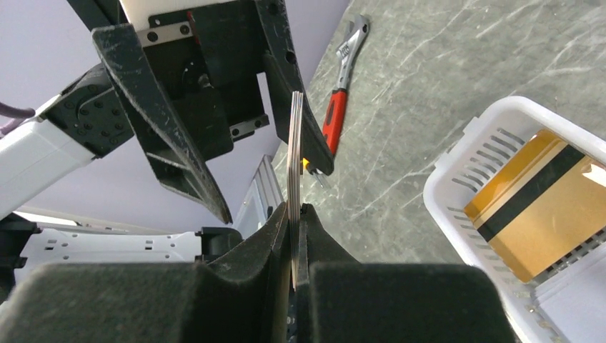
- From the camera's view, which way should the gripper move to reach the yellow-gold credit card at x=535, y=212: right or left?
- Right.
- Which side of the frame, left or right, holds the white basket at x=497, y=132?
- Right.
